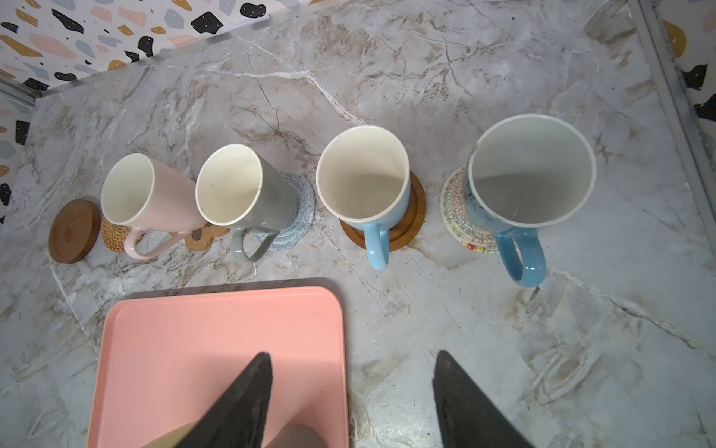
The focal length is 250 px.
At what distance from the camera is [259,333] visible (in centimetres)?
32.6

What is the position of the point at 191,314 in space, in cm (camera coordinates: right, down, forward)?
(-22.9, 12.4, 35.9)

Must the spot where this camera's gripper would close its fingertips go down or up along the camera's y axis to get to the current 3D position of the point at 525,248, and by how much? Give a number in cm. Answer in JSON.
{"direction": "up", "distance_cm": 3.2}

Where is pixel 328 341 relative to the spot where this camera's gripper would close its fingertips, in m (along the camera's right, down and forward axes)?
(-0.028, 0.084, 0.207)

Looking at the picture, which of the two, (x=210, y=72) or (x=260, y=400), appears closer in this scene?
(x=260, y=400)

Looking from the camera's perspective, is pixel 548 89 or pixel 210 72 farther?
pixel 210 72

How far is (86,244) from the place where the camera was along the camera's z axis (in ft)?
1.43

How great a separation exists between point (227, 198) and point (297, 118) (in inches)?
6.46

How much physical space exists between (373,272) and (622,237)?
0.25m

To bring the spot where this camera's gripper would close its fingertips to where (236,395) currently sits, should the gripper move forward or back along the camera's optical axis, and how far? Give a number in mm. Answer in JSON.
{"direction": "back", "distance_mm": 23}

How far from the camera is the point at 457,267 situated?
283 mm

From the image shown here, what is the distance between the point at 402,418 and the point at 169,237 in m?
0.41

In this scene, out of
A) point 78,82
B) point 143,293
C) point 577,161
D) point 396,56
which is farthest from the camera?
point 78,82

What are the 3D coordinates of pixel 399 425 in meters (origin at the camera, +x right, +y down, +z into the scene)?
(0.050, 0.201, 0.266)

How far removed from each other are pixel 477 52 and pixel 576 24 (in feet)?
0.36

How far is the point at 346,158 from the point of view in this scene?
0.25 m

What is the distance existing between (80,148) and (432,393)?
74.7 cm

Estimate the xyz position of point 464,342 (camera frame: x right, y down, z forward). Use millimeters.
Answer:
(119, 120, 266)

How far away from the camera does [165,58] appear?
19.67 inches

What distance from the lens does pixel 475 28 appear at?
338 millimetres

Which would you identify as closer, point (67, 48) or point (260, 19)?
point (260, 19)

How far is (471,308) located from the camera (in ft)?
0.89

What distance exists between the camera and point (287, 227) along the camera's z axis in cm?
33.7

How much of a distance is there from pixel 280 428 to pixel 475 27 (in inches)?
21.08

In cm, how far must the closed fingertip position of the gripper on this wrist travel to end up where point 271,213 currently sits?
20.8

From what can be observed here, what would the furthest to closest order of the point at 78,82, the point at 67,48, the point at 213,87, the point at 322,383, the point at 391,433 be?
the point at 78,82
the point at 67,48
the point at 213,87
the point at 322,383
the point at 391,433

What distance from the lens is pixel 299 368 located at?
0.30 metres
